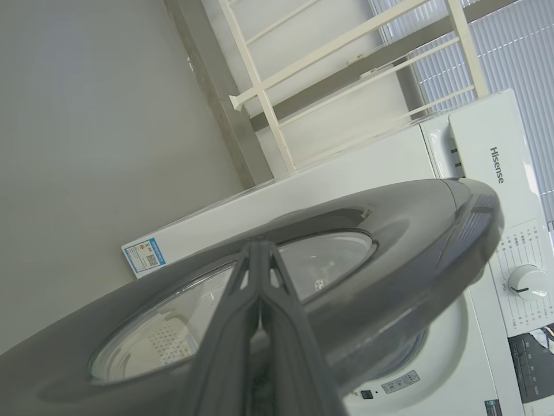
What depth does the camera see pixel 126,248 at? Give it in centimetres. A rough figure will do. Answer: 65
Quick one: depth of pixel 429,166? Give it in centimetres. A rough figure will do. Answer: 39
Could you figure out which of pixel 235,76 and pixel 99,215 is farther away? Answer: pixel 235,76
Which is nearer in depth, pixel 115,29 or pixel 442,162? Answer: pixel 442,162
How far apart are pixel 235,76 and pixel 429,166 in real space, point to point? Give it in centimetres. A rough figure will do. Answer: 98
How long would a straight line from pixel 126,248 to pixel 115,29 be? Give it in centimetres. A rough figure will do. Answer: 65
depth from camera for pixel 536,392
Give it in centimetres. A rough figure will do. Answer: 44
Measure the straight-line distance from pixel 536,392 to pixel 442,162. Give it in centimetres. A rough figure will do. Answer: 41
